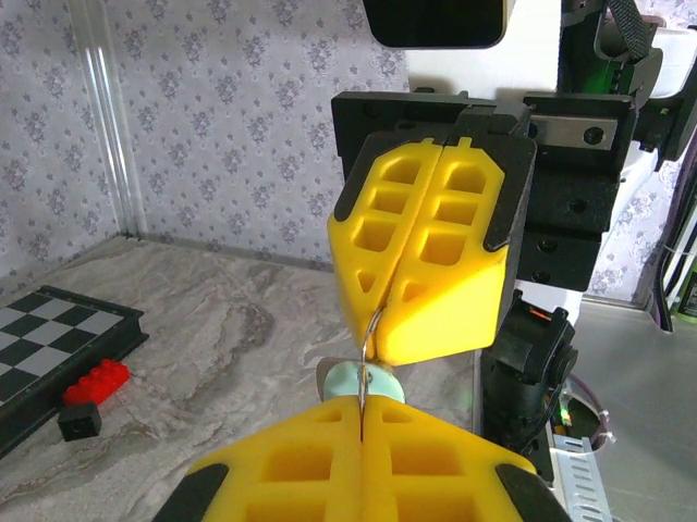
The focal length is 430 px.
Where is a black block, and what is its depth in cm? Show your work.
Position in the image: (78, 419)
Edges: (76, 405), (82, 437)
Span in the image = sqrt((82 - 76)**2 + (437 - 405)**2) = 33 px
Physical span ~ 3.4 cm
Distance = focal length * physical span / span in the image = 430 * 3.4 / 33 = 44.3 cm
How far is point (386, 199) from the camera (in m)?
0.124
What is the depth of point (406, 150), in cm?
13.0
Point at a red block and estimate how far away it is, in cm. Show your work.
Position in the image: (105, 377)
Edges: (88, 375), (106, 398)
Span in the image = sqrt((106 - 88)**2 + (398 - 375)**2) = 29 px
Physical span ~ 3.4 cm
Distance = focal length * physical span / span in the image = 430 * 3.4 / 29 = 50.4 cm
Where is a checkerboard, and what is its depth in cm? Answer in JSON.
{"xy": [57, 332], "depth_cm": 52.9}
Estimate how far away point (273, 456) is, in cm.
7.0
